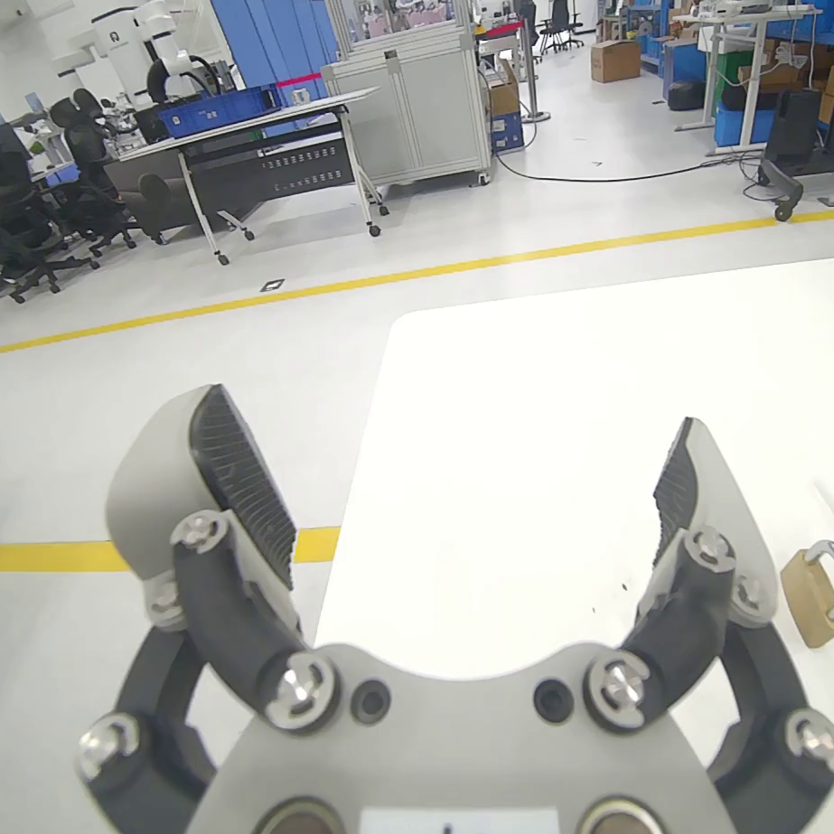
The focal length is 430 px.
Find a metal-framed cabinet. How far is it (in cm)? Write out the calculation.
Position in the image: (417, 106)
Endpoints: (336, 61), (475, 45)
Size in pixels = sqrt((475 - 336)^2 + (61 - 45)^2) = 140 px
True size: about 86.9 cm
Depth = focal length * true size / size in pixels = 430 * 86.9 / 140 = 266.9 cm
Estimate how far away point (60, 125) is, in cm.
304.4
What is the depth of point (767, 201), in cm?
221.6
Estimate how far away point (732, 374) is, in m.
0.384
